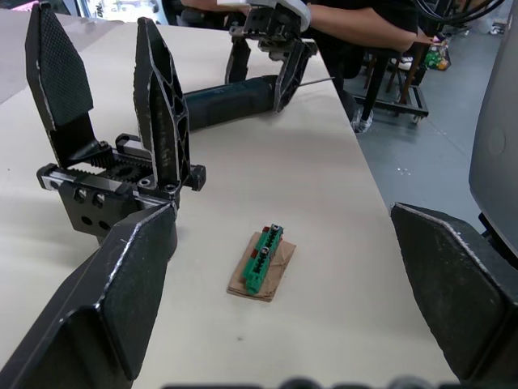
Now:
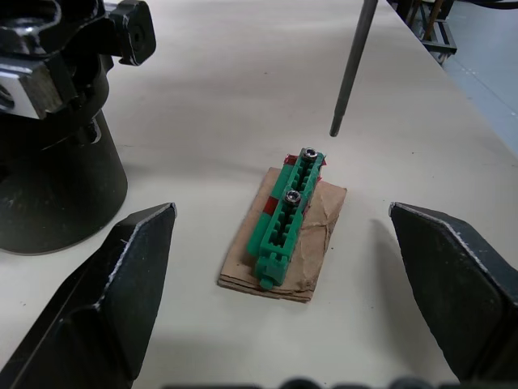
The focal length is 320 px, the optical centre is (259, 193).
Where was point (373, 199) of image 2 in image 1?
[310, 252]
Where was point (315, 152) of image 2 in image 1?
[278, 226]
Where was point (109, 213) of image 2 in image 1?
[170, 254]
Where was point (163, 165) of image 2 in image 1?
[196, 228]
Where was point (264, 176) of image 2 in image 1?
[251, 236]
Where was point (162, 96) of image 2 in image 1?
hidden
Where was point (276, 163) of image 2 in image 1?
[258, 230]
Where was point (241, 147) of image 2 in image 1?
[239, 219]
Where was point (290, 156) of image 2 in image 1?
[265, 227]
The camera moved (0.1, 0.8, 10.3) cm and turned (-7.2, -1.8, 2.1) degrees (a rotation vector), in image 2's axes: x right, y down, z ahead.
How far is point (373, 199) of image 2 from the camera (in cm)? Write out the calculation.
Same point in image 1: (310, 252)
Lens distortion: small
Without the rotation = (310, 252) rotated by (7.2, 1.8, -2.1) degrees = (321, 209)
Shift in x = 321 - 373 = -52 px
Pixels from centre = 321 - 259 = 62 px
Depth = (focal length × move right - pixels from centre × move ahead) / shift = (320 × 0.1 - 62 × 10.3) / (-52) = (32 - 638.6) / (-52) = -606.6 / (-52) = 11.7 cm
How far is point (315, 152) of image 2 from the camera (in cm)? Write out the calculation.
Same point in image 1: (278, 226)
Lens distortion: small
Without the rotation = (278, 226) rotated by (7.2, 1.8, -2.1) degrees = (288, 185)
Shift in y = 185 - 152 = 33 px
Pixels from centre = 185 - 193 = -8 px
Depth = (focal length × move down - pixels from centre × move ahead) / shift = (320 × 0.8 - (-8) × 10.3) / 33 = (256 - (-82.4)) / 33 = 338.4 / 33 = 10.3 cm
